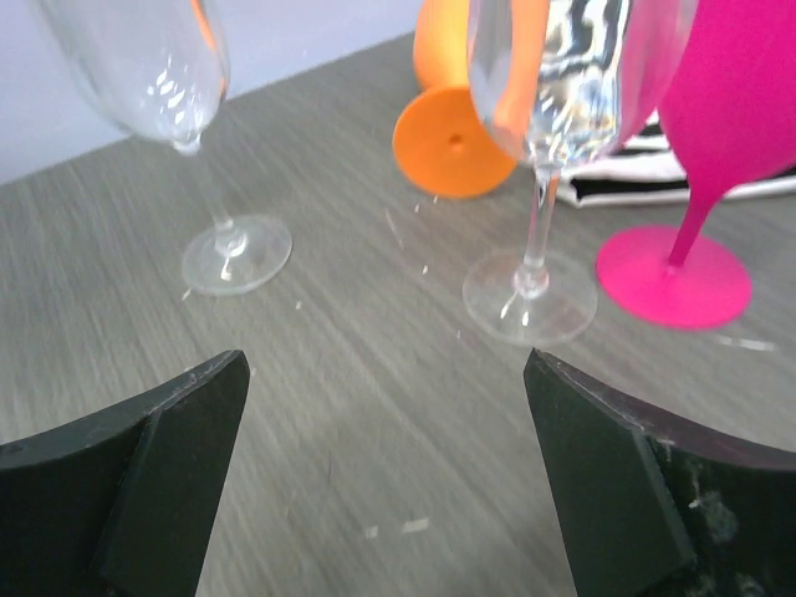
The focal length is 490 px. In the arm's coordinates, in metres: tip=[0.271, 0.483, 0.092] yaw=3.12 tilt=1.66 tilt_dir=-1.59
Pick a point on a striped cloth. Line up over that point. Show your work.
Striped cloth: pixel (644, 173)
Going straight down, the gripper lands at: (399, 471)
Offset right in the picture ≈ 0.150 m
Offset up in the picture ≈ 0.169 m
Picture right, in the arm's axes = (cos(yaw), sin(yaw)) = (cos(3.12), sin(3.12)) = (-1.000, 0.022)
Picture up, in the arm's axes = (-sin(yaw), cos(yaw)) = (-0.022, -1.000)
Move = offset right × picture right + offset up × picture up = 0.150 × (-1.000, 0.022) + 0.169 × (-0.022, -1.000) = (-0.154, -0.166) m
Goal = tip + move = (0.271, 0.483) + (-0.154, -0.166) = (0.117, 0.317) m
Distance to move = √((-0.154)² + (-0.166)²) = 0.226 m
Lined up before the move (within 0.02 m)? 0.226 ≥ 0.02, so no
